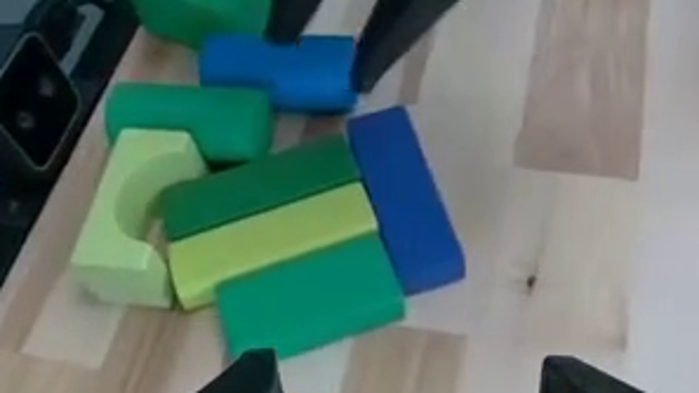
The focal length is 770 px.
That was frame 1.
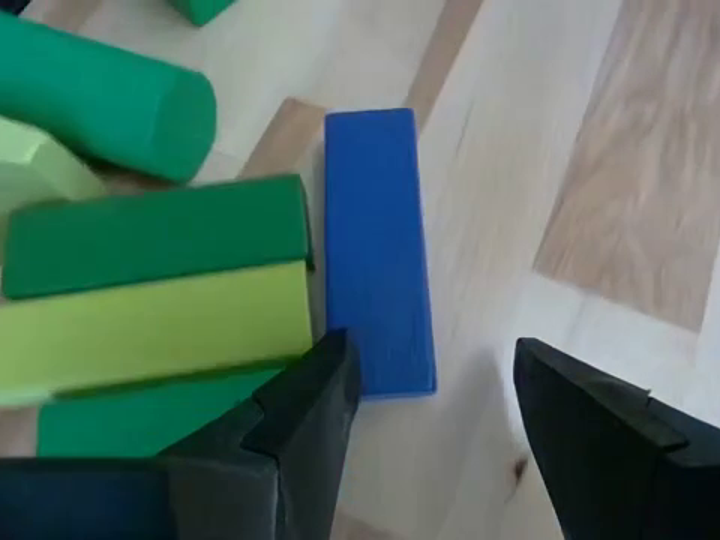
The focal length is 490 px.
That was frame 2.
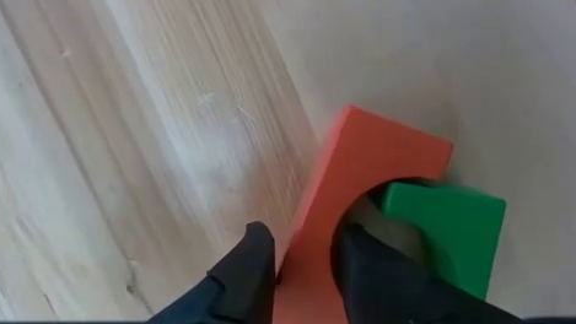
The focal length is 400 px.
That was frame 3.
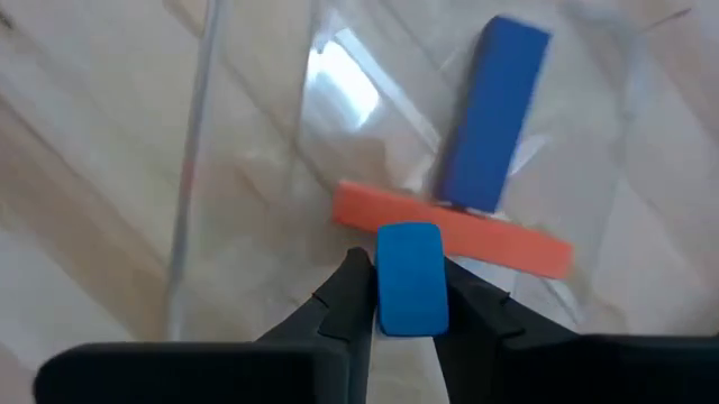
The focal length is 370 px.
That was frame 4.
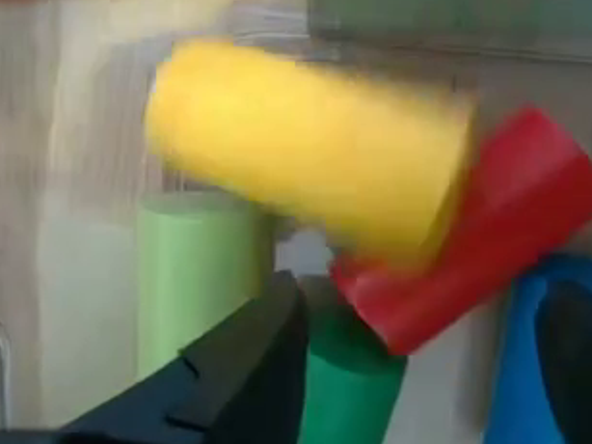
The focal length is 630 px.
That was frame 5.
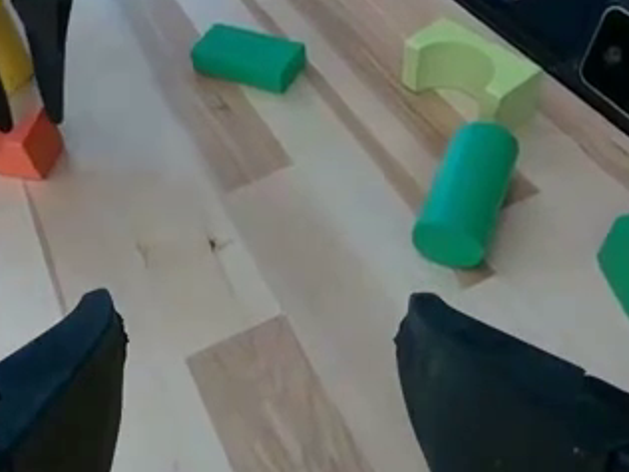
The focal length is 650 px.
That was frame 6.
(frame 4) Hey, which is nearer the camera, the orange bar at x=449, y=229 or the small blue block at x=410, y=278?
the small blue block
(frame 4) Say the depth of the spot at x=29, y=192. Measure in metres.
Estimated at 0.156 metres.
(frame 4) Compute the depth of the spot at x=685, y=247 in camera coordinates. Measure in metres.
Depth: 0.176 metres.
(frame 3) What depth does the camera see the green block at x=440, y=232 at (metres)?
Approximately 0.101 metres.
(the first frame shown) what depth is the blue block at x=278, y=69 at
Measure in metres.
0.309 metres.
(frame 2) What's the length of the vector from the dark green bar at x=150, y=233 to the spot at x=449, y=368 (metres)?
Roughly 0.076 metres in a straight line.
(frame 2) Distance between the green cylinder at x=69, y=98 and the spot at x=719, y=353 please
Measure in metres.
Roughly 0.166 metres.
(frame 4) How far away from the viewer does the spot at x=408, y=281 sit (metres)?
Estimated at 0.081 metres.
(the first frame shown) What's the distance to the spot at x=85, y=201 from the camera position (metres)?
About 0.312 metres.
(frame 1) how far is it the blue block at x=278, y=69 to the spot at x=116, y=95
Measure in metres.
Roughly 0.065 metres.
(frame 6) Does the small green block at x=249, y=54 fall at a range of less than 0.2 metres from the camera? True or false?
false
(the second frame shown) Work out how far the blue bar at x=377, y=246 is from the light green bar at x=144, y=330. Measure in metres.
About 0.054 metres apart.
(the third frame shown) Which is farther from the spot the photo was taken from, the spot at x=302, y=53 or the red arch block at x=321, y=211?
I'd go with the spot at x=302, y=53.
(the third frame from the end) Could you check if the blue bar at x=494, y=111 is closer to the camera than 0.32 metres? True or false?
true
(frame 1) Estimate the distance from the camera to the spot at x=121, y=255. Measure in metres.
The spot at x=121, y=255 sits about 0.259 metres away.
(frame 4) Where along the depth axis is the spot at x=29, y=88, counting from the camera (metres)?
Estimated at 0.151 metres.
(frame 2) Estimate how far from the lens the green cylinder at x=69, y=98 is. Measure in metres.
0.115 metres, roughly.
